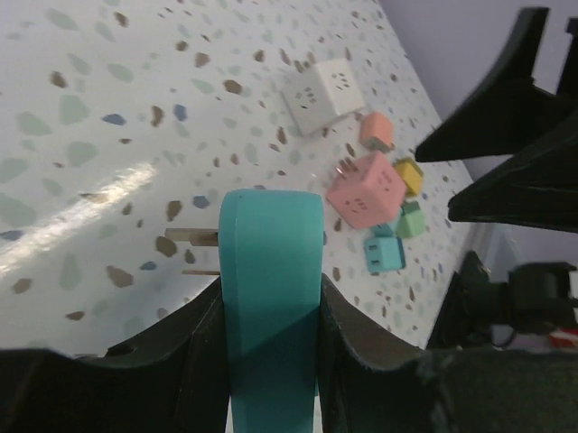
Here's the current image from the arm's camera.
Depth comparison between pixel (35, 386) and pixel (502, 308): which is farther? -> Pixel (502, 308).
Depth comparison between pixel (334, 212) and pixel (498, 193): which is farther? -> Pixel (334, 212).
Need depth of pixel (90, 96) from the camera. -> 26.1 centimetres.
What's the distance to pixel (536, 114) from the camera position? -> 24.4 centimetres.
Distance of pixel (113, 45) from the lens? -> 28.1 centimetres.
